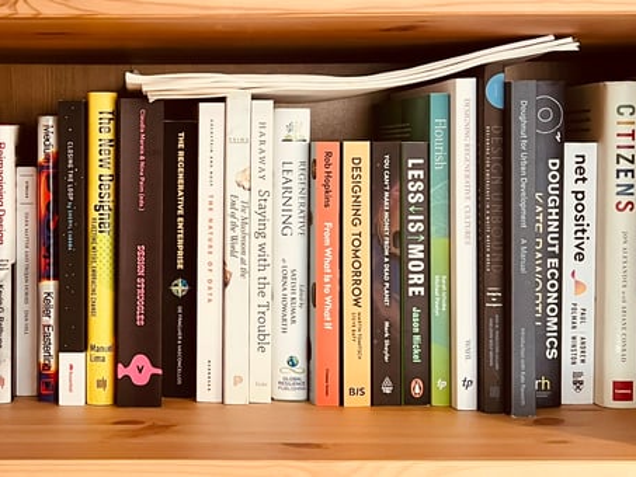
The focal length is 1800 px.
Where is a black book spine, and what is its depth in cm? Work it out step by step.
Location: (492, 243)
Edges: (492, 66), (494, 411)
Span in pixels = sqrt((494 - 492)^2 + (411 - 66)^2) = 345 px
True span ≈ 24.7 cm
Distance = focal length * true span / span in pixels = 1800 * 24.7 / 345 = 128.9 cm
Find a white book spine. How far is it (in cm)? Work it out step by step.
Location: (465, 244)
Edges: (465, 79), (465, 410)
Span in pixels = 410 - 79 = 331 px
True span ≈ 23.8 cm
Distance = focal length * true span / span in pixels = 1800 * 23.8 / 331 = 129.4 cm
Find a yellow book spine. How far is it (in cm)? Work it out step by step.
Location: (100, 249)
Edges: (97, 403), (103, 94)
Span in pixels = sqrt((103 - 97)^2 + (403 - 94)^2) = 309 px
True span ≈ 22.4 cm
Distance = focal length * true span / span in pixels = 1800 * 22.4 / 309 = 130.5 cm
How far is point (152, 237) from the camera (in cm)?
129.6
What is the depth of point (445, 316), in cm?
130.7
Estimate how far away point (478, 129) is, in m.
1.288
